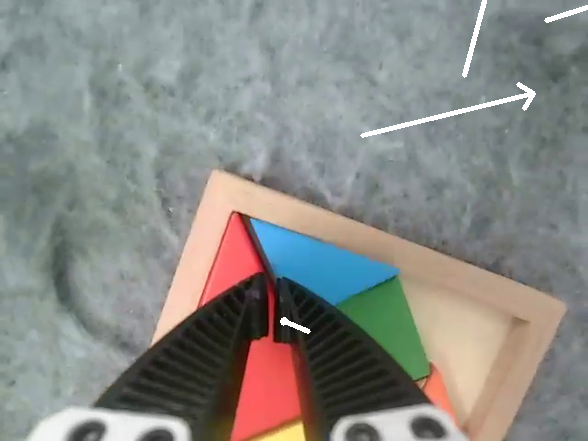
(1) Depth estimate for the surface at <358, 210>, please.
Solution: 139 millimeters
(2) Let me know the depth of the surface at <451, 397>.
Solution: 147 millimeters
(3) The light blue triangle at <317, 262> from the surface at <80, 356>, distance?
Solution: 87 millimeters
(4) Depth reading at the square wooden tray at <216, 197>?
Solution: 129 millimeters
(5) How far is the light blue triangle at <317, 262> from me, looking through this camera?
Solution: 132 millimeters
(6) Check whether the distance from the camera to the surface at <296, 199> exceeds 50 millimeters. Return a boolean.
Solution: true
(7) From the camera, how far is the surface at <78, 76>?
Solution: 130 millimeters
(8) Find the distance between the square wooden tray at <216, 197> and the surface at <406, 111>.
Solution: 67 millimeters
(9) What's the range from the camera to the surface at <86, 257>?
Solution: 138 millimeters
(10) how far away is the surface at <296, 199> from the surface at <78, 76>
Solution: 78 millimeters
